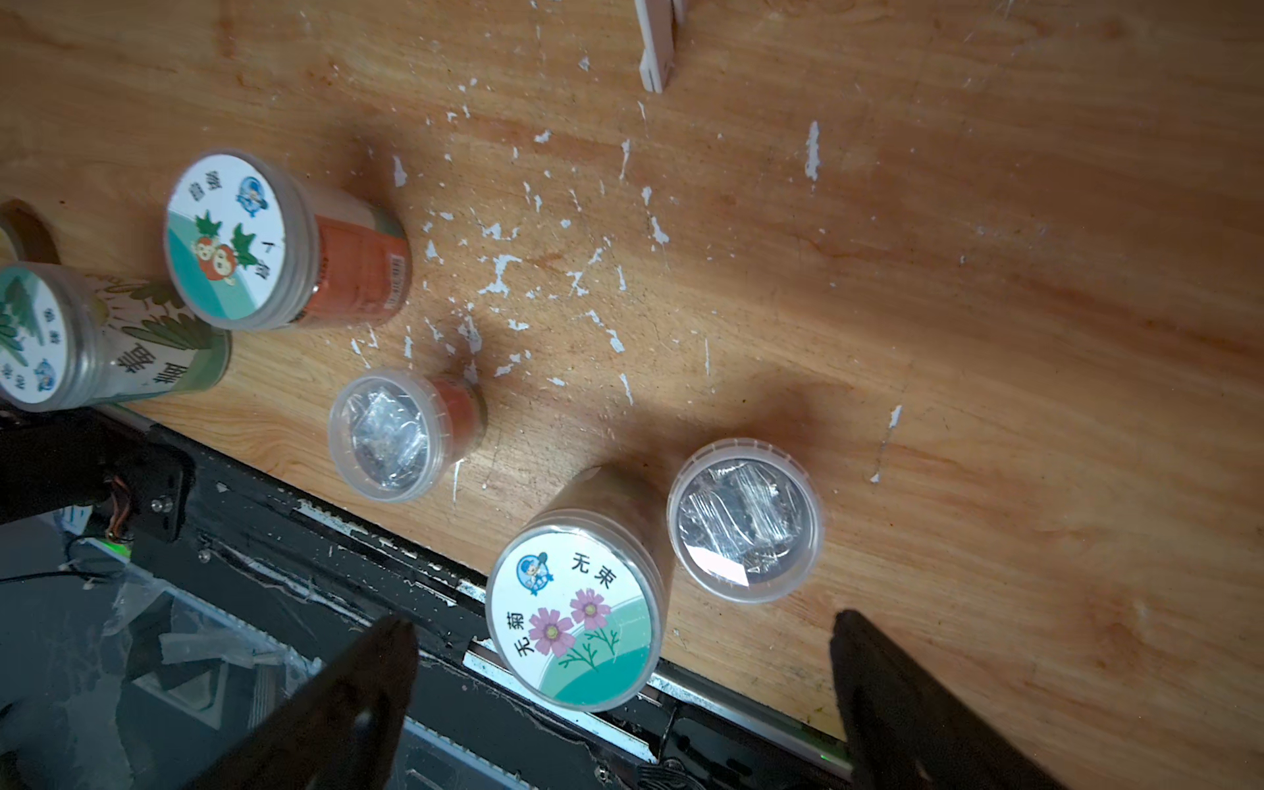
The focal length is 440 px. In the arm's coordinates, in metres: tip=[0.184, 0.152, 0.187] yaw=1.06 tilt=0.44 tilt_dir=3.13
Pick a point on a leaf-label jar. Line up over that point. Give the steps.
Leaf-label jar: at (103, 341)
Where the gripper would land: (675, 478)
Error right in the picture ~ -0.344 m
Error up in the picture ~ 0.059 m
Picture right, in the arm's axes = (cos(yaw), sin(yaw)) = (cos(1.06), sin(1.06)) = (0.489, 0.872)
Picture up, in the arm's axes = (-sin(yaw), cos(yaw)) = (-0.872, 0.489)
Move = error right * picture right + error up * picture up = -0.344 * (0.489, 0.872) + 0.059 * (-0.872, 0.489) = (-0.220, -0.271) m
Goal = tip + move = (0.184, 0.152) + (-0.220, -0.271) = (-0.036, -0.119) m
Distance to move = sqrt((-0.220)**2 + (-0.271)**2) = 0.349 m
Lined up before the move (within 0.02 m)? 0.349 >= 0.02, so no
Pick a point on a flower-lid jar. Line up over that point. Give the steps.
Flower-lid jar: at (577, 608)
Where the gripper would land: (675, 478)
Error right in the picture ~ -0.041 m
Error up in the picture ~ -0.050 m
Picture right, in the arm's axes = (cos(yaw), sin(yaw)) = (cos(1.06), sin(1.06)) = (0.489, 0.872)
Picture up, in the arm's axes = (-sin(yaw), cos(yaw)) = (-0.872, 0.489)
Move = error right * picture right + error up * picture up = -0.041 * (0.489, 0.872) + (-0.050) * (-0.872, 0.489) = (0.024, -0.060) m
Goal = tip + move = (0.184, 0.152) + (0.024, -0.060) = (0.208, 0.092) m
Distance to move = sqrt(0.024**2 + (-0.060)**2) = 0.065 m
Lined up before the move (within 0.02 m)? 0.065 >= 0.02, so no
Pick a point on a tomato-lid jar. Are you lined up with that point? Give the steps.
Tomato-lid jar: at (237, 237)
Where the gripper would land: (675, 478)
Error right in the picture ~ -0.216 m
Error up in the picture ~ 0.108 m
Picture right, in the arm's axes = (cos(yaw), sin(yaw)) = (cos(1.06), sin(1.06)) = (0.489, 0.872)
Picture up, in the arm's axes = (-sin(yaw), cos(yaw)) = (-0.872, 0.489)
Move = error right * picture right + error up * picture up = -0.216 * (0.489, 0.872) + 0.108 * (-0.872, 0.489) = (-0.200, -0.136) m
Goal = tip + move = (0.184, 0.152) + (-0.200, -0.136) = (-0.016, 0.016) m
Distance to move = sqrt((-0.200)**2 + (-0.136)**2) = 0.242 m
Lined up (within 0.02 m)? 0.242 >= 0.02, so no
